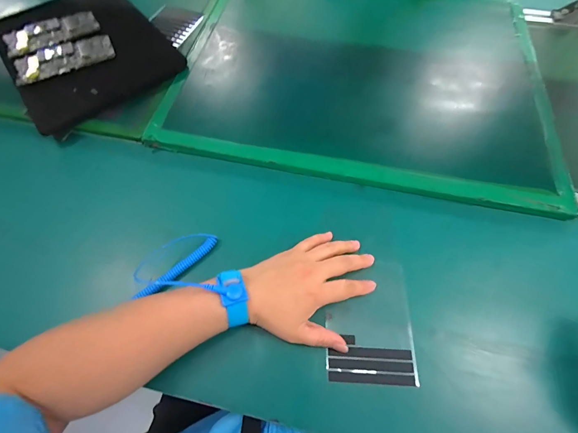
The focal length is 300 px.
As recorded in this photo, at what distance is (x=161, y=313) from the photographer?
0.292 meters

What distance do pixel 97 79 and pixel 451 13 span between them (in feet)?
3.179

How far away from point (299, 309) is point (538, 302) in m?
0.294

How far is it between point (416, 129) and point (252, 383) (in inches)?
41.65

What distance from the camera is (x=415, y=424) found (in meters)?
0.335

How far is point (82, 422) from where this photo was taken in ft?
1.917

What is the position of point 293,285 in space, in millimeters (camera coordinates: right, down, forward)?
(4, 71, 314)

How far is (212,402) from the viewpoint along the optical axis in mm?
313

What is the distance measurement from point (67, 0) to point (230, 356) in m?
0.650

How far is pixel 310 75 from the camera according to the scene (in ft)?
3.389

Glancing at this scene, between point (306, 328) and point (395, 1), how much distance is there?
98.4cm

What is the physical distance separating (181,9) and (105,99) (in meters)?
0.759

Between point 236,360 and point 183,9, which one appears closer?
point 236,360

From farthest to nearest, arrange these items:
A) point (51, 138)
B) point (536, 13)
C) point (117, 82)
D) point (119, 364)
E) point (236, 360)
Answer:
point (536, 13) > point (117, 82) > point (51, 138) > point (236, 360) > point (119, 364)

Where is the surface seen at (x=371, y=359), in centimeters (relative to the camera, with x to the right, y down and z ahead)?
(8.8, 15.5, 33.2)

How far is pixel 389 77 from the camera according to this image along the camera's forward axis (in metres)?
1.037

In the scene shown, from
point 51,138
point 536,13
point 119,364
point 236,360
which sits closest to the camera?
point 119,364

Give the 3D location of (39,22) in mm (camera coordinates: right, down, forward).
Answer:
(-423, -329, 473)

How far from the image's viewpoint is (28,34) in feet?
1.522

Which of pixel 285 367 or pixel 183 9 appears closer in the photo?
pixel 285 367

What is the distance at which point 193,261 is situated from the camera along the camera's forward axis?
36.2 cm

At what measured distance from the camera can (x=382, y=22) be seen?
91.8 centimetres
